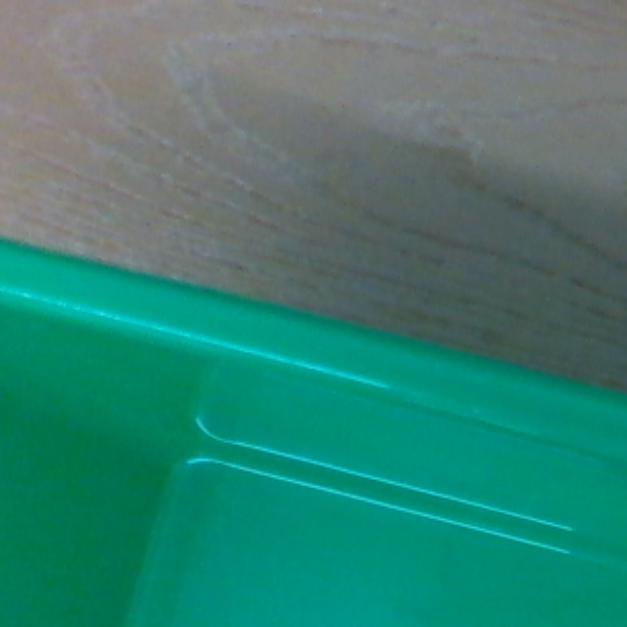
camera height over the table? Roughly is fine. The camera is at 0.36 m.
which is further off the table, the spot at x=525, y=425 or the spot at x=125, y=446 The spot at x=525, y=425 is higher.
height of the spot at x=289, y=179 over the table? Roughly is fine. It's 0.00 m up.
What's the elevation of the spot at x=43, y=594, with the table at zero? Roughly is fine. Its height is 0.05 m.
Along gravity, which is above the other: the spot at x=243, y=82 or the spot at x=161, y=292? The spot at x=161, y=292 is higher.
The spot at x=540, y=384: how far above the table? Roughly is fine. Its height is 0.13 m.
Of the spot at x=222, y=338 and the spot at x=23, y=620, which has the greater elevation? It's the spot at x=222, y=338.
